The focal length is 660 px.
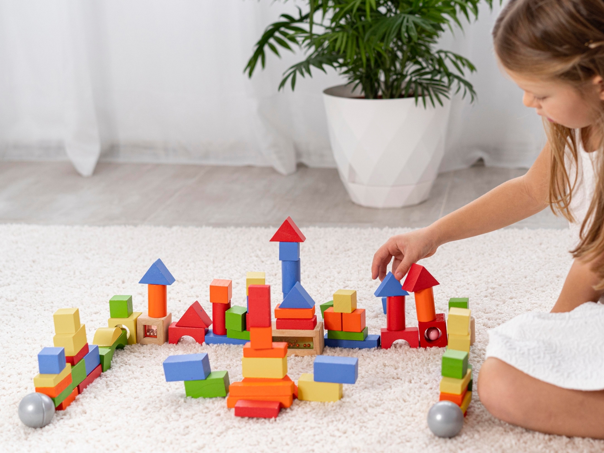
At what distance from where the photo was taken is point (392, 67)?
2.05 m

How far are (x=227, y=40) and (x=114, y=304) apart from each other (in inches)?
59.3

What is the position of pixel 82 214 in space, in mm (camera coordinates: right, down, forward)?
(-613, -34, 1863)

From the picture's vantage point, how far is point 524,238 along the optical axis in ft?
4.94

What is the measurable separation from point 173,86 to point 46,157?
0.56 metres

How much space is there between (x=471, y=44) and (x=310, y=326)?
1.49 metres

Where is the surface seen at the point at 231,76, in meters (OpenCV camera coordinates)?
(-0.25, -0.53, 2.36)

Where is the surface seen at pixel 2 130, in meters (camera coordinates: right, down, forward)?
(-1.11, -0.36, 2.49)

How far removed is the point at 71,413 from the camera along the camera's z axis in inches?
33.7

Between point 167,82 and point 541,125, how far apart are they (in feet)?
4.30

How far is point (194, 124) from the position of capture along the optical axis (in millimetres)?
2430

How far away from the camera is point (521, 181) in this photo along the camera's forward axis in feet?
3.28

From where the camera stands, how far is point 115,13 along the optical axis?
92.4 inches

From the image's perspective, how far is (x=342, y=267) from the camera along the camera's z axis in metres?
1.36

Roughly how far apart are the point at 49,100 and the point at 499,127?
64.0 inches

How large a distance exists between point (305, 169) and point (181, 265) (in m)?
1.00

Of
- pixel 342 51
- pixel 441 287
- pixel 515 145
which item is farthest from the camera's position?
pixel 515 145

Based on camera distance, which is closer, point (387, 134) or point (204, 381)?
point (204, 381)

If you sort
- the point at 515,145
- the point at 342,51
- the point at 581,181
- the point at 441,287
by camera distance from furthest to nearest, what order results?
the point at 515,145
the point at 342,51
the point at 441,287
the point at 581,181

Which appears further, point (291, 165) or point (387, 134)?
point (291, 165)

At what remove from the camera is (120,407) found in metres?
0.87

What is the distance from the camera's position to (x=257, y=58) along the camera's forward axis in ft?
6.14

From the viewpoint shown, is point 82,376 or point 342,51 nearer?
point 82,376
